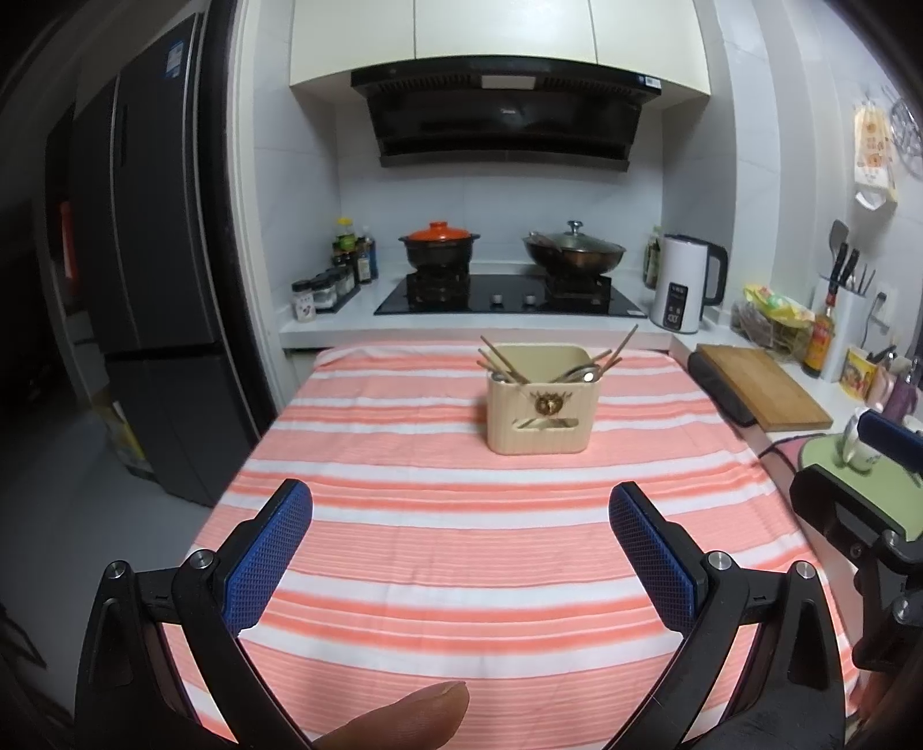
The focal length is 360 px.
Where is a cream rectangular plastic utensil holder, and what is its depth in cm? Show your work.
Position in the image: (536, 417)
Edges: (487, 399), (597, 399)
Size in pixels = 597 - 487 = 110 px
True size: about 15.7 cm
Distance = focal length * true size / size in pixels = 360 * 15.7 / 110 = 51.4 cm
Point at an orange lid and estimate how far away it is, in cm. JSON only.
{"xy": [440, 230], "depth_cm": 99.4}
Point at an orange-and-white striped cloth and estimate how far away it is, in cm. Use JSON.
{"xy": [447, 558], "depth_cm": 37.2}
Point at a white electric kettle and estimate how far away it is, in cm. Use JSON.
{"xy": [681, 300], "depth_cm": 74.5}
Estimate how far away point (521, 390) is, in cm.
46.8
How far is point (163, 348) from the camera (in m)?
0.86
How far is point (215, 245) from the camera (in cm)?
67.5
